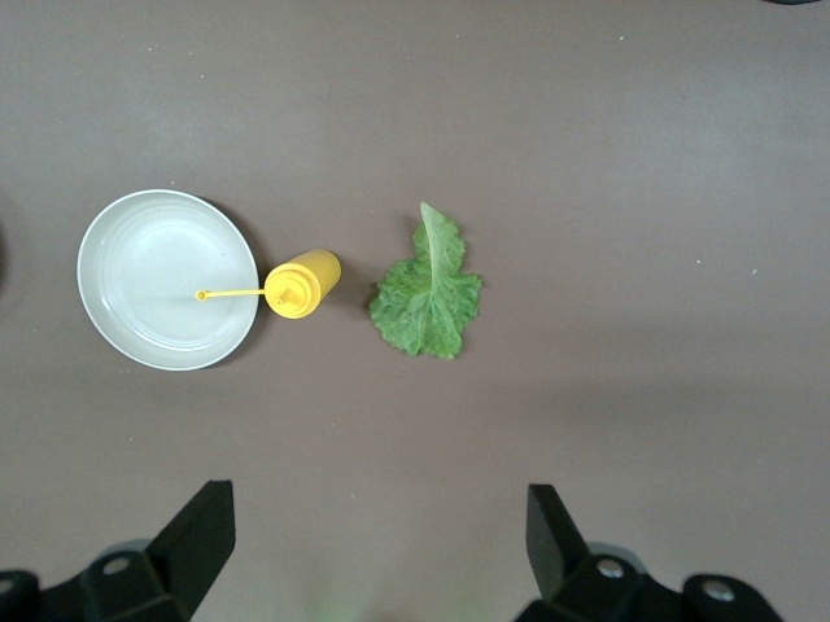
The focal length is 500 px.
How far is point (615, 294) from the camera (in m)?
0.560
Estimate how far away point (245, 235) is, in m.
0.553
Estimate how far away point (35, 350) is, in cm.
58.4
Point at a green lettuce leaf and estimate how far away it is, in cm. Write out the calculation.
Position in the image: (422, 310)
Opposite edges: (402, 349), (460, 238)
Apparent size = sqrt((460 - 402)^2 + (349 - 238)^2) = 125 px
True size ≈ 14.0 cm
Distance from the camera = focal length * true size / apparent size = 500 * 14.0 / 125 = 56.0 cm
